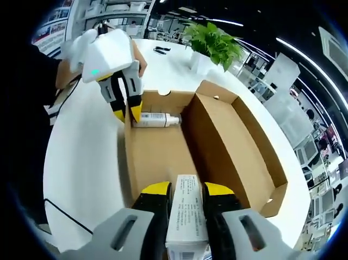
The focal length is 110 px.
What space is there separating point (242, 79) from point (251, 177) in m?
4.965

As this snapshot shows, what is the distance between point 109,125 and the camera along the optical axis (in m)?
0.245

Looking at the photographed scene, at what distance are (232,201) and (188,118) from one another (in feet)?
0.821

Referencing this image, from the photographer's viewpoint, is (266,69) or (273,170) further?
(266,69)

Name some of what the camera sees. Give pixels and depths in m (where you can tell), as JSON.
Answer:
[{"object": "white printed carton", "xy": [186, 217], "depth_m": 0.070}, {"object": "potted plant", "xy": [215, 40], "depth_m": 0.447}, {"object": "white desk", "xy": [82, 162]}, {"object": "open cardboard shoe box", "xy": [234, 152], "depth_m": 0.197}, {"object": "white bottle", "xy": [154, 119], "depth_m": 0.265}]

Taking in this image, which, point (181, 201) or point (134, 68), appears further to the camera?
point (134, 68)

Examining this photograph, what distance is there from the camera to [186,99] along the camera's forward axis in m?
0.277

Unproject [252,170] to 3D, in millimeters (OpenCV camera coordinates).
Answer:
(140, 76, 189)

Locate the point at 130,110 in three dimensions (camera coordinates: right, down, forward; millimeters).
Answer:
(-104, -46, 213)

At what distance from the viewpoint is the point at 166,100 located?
0.257 m

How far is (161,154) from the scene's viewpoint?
245 millimetres

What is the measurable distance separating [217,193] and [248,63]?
257.98 inches

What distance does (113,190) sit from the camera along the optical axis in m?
0.166

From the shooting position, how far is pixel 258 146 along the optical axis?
0.273 metres

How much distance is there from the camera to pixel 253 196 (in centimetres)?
14.7

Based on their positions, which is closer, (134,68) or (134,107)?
(134,68)

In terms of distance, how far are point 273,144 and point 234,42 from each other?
0.575 metres

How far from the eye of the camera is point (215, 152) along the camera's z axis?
8.51 inches
